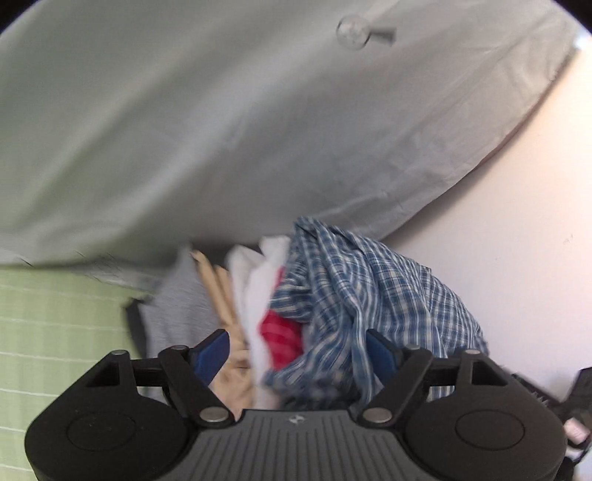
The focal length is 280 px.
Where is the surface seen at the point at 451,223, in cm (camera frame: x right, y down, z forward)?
(20.7, -5.5, 33.3)

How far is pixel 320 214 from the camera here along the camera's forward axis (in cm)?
32.1

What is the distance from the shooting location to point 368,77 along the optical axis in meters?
0.188

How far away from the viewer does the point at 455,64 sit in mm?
181

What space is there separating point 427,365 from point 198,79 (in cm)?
22.2

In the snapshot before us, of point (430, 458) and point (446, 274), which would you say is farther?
point (446, 274)

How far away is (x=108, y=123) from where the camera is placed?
162mm

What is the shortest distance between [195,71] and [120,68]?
0.193 ft

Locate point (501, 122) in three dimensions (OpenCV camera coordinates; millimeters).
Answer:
(255, -178, 244)

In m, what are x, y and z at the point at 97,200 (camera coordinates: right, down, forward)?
(-0.208, -0.066, 0.227)

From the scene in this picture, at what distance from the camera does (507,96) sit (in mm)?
212

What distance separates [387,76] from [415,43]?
0.043 meters

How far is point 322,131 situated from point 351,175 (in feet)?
0.221

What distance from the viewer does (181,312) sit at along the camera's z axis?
285mm

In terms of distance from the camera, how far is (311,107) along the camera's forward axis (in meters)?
0.206

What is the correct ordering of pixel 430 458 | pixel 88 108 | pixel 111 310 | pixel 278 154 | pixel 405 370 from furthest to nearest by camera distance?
pixel 111 310
pixel 278 154
pixel 88 108
pixel 405 370
pixel 430 458

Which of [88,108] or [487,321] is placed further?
[487,321]

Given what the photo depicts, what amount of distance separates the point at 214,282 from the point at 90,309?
21.1 cm

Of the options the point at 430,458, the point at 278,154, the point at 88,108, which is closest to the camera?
the point at 430,458

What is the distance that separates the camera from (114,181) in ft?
0.704

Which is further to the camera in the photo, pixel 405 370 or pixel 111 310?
pixel 111 310

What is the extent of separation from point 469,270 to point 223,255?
12.48 inches

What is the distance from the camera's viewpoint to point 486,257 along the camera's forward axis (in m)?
0.284
